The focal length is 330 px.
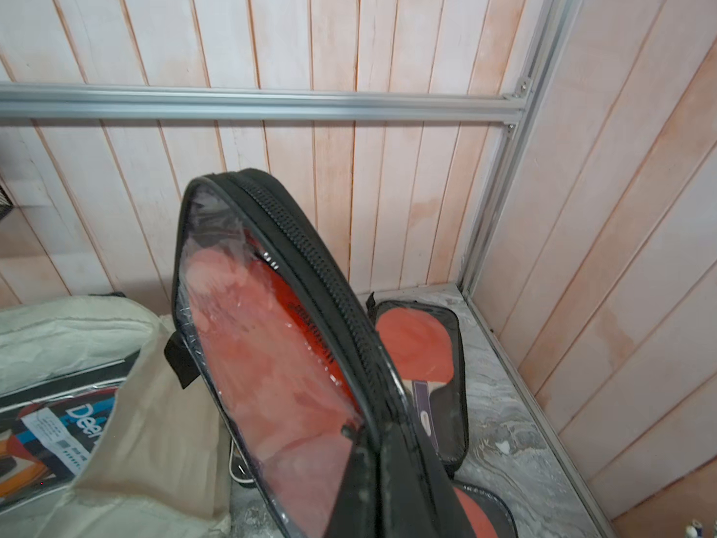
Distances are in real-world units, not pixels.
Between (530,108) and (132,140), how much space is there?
60.9cm

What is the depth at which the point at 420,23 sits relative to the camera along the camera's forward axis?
444 millimetres

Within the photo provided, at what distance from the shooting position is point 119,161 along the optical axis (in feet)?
1.61

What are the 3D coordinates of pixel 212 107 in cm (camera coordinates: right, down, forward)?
(-19.1, -20.1, 44.5)

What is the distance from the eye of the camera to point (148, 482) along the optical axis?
1.089 ft

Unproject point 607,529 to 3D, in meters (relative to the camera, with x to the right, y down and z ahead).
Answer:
(0.339, 0.330, 0.428)

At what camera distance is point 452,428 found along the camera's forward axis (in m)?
0.51

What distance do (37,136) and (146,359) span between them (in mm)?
330

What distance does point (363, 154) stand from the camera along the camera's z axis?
549 millimetres

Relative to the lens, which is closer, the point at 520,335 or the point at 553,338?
the point at 553,338

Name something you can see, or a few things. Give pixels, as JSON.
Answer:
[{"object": "clear-fronted paddle case", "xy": [276, 354]}]

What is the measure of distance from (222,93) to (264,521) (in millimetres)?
517

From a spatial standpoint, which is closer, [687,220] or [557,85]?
[687,220]

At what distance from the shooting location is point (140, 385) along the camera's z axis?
13.50 inches

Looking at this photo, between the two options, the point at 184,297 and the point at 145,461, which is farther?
the point at 145,461

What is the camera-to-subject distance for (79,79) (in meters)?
0.41

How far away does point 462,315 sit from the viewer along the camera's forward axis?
710 mm

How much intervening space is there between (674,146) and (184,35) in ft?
1.92
